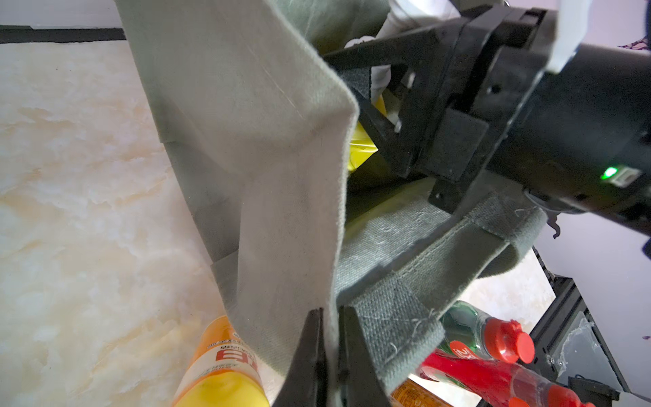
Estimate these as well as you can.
Query: fingers to the big yellow bottle seen at (x=220, y=382) how far
Report lengths in inches. Reply in plain English.
Result: 3 inches in a straight line.
